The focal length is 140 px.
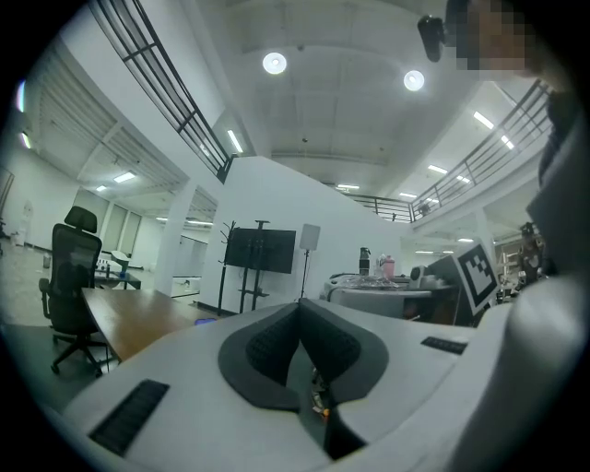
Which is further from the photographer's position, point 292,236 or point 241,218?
point 241,218

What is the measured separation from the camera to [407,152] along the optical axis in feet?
14.398

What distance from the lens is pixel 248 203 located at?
2.863 meters

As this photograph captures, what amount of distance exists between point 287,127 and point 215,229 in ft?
15.061

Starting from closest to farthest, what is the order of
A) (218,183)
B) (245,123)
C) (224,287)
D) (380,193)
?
(224,287) < (218,183) < (245,123) < (380,193)

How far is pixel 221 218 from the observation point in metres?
2.801

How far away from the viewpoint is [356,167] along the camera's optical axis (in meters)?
6.033

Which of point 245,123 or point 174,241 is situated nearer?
point 174,241

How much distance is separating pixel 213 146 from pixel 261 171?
125.5cm

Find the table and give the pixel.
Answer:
(138, 316)

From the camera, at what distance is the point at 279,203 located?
283.7cm

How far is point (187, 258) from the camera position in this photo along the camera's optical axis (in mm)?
2570

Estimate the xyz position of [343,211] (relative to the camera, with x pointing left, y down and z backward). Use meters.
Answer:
(-0.935, -0.477, -2.758)

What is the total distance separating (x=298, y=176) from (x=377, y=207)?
3.435 meters

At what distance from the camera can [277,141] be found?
5233 millimetres

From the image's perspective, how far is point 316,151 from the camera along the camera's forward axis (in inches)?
219.75

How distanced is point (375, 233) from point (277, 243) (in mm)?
1950

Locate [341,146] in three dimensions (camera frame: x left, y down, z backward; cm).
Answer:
(-183.1, -372.1, -512.2)
